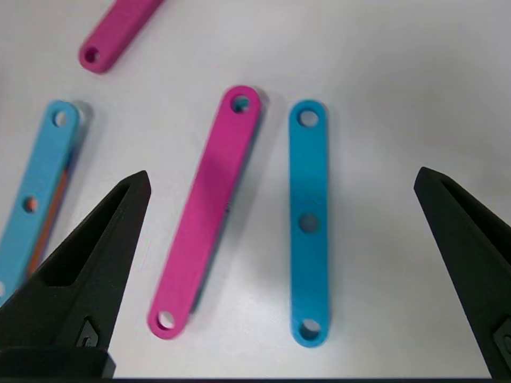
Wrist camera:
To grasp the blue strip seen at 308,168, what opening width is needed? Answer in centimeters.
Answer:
1.7 centimeters.
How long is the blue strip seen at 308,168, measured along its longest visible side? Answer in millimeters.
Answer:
115 millimeters.
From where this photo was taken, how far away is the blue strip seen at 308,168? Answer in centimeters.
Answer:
16.2 centimeters.
